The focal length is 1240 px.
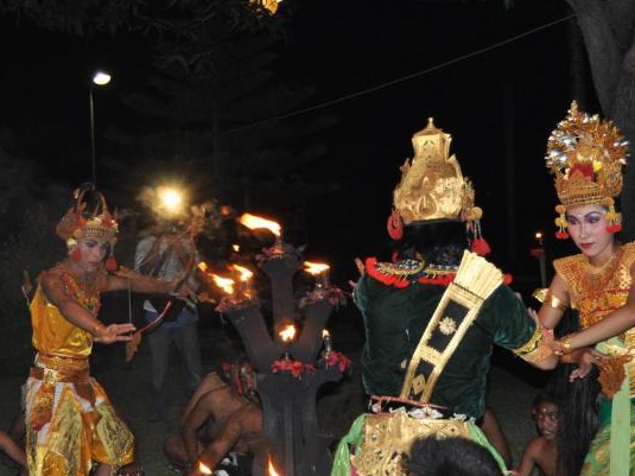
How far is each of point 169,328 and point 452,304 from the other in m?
8.42

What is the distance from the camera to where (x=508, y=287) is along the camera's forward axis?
17.2 feet

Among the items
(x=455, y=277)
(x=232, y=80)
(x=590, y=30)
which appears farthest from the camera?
(x=232, y=80)

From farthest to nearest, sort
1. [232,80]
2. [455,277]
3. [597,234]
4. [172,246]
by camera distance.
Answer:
[232,80]
[172,246]
[597,234]
[455,277]

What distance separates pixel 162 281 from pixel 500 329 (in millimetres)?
3272

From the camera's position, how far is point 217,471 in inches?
327

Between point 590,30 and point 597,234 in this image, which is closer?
point 597,234

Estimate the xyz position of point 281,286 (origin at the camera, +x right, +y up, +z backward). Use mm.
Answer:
(-168, -229, -5821)

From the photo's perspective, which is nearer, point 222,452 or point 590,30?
point 222,452

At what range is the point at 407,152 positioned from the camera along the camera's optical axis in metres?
34.2

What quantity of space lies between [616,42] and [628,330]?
5.71 meters

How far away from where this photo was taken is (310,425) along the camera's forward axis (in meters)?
5.81

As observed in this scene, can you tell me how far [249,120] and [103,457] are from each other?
2034cm

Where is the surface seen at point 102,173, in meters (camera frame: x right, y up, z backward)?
(-5.06, 1.51, -29.01)

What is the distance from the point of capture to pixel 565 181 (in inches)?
256

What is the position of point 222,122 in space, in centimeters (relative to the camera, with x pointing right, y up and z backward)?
(-212, 256, -2757)

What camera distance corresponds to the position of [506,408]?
13037mm

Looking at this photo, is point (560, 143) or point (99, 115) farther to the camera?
point (99, 115)

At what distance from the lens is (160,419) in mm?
12628

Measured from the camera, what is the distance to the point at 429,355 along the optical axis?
511 centimetres

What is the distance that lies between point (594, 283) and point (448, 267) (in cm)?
161

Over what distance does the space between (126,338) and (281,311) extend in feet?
6.60

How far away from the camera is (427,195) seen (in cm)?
524
